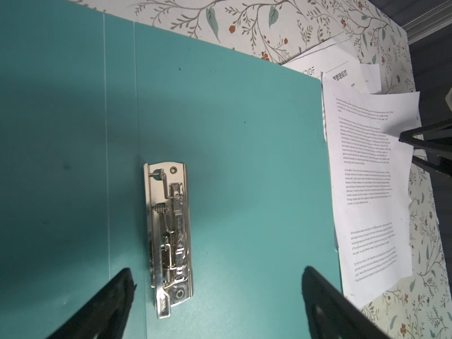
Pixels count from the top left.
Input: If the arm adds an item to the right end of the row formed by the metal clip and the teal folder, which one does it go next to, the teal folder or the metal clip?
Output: The metal clip.
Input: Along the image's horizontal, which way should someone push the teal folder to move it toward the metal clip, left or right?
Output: Right.
